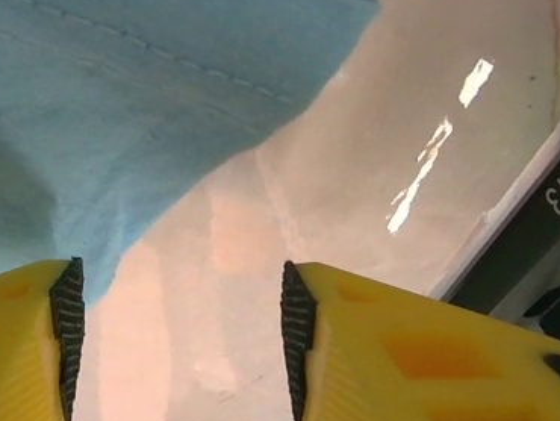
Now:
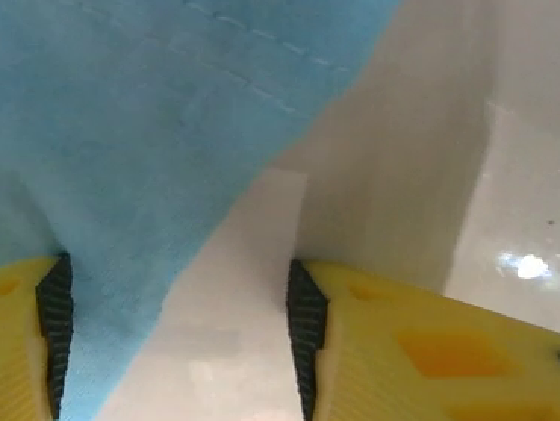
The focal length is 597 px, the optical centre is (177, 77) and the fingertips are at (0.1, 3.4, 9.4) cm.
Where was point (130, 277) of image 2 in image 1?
[92, 250]
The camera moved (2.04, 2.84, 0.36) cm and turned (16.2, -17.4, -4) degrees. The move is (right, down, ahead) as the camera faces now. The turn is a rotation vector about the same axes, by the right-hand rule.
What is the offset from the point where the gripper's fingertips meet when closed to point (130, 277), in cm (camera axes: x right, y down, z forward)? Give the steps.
In image 1: (92, 250)
Lens distortion: small
Without the rotation = (92, 250) rotated by (-16.2, 17.4, 4) degrees = (257, 455)
Parallax in y = 455 - 277 = 178 px
Pixels from centre = 455 - 77 = 378 px
Depth = (focal length × move down - pixels from centre × move ahead) / parallax = (597 × 2.84 - 378 × 0.36) / 178 = (1695.48 - 136.08) / 178 = 1559.4 / 178 = 8.8 cm
Right of the camera = (x - centre x) × depth / focal length = (130 - 177) × 8.8 / 597 = -0.7 cm
Down from the camera = (y - centre y) × depth / focal length = (277 - 77) × 8.8 / 597 = 2.9 cm
From the fingertips = (right, down, depth) - fingertips = (-0.7, 2.9, 8.8) - (0.1, 3.4, 9.4) = (-0.8, -0.5, -0.6) cm
Between the fingers? yes
